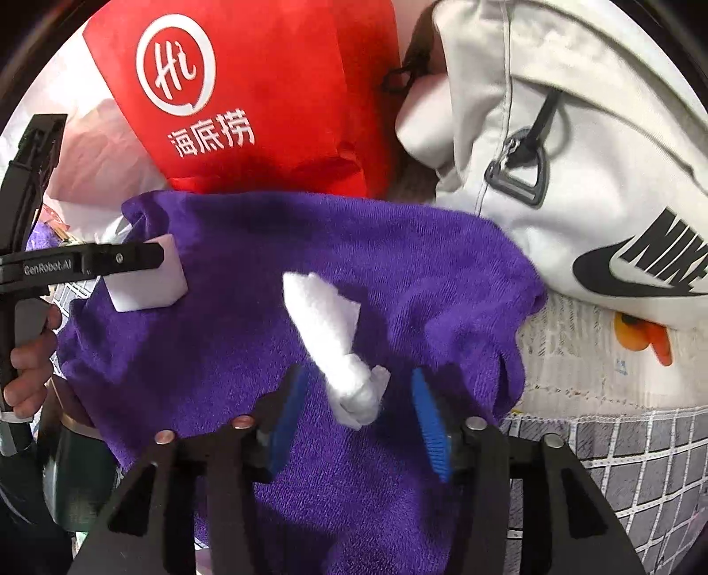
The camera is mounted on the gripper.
| estimated 3D distance, the surface at (159, 389) to the surface at (160, 408) (mm) | 14 |
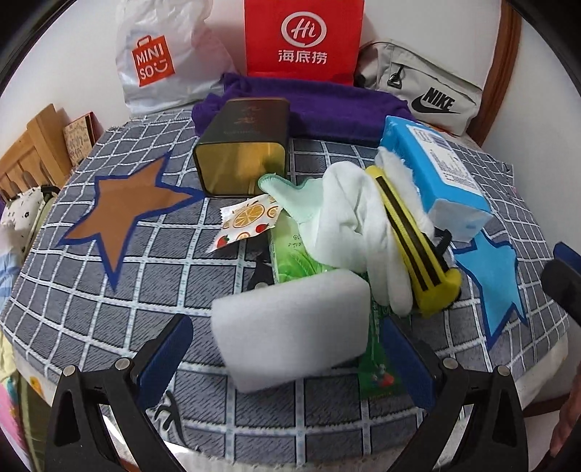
| estimated 3D distance, the surface at (191, 316) to the surface at (373, 346) (mm) | 125 |
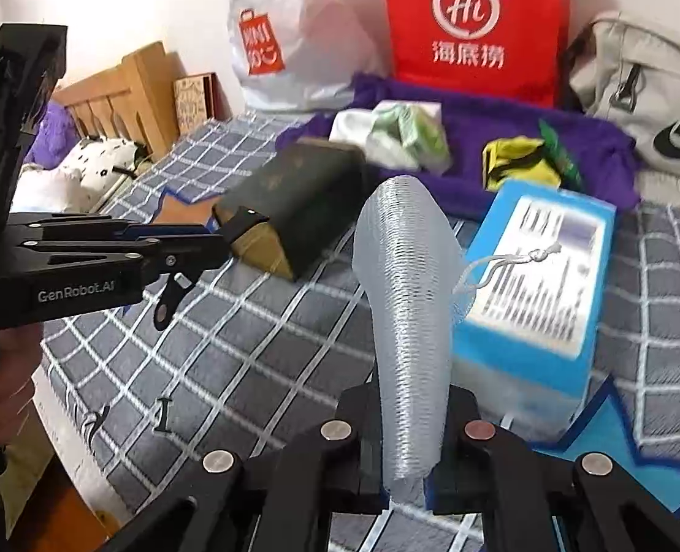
| estimated 3D distance, the surface at (655, 64) to the surface at (568, 21) (mm) | 150 |
